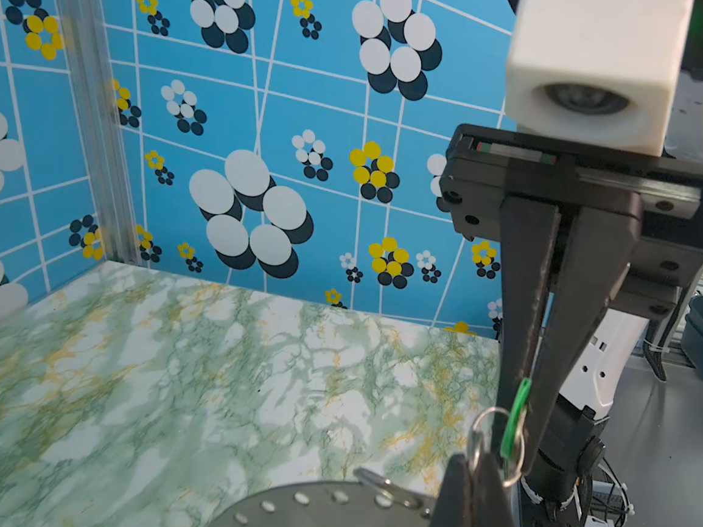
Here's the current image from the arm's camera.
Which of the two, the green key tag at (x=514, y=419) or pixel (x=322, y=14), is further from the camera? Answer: pixel (x=322, y=14)
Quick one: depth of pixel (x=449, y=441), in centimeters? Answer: roughly 55.0 centimeters
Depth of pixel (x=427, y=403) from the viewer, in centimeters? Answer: roughly 60.2 centimeters
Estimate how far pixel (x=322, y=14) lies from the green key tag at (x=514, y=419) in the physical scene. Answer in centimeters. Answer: roughly 65.6 centimeters
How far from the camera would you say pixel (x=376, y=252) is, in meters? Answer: roughly 0.781 meters
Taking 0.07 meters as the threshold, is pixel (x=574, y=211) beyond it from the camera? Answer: yep
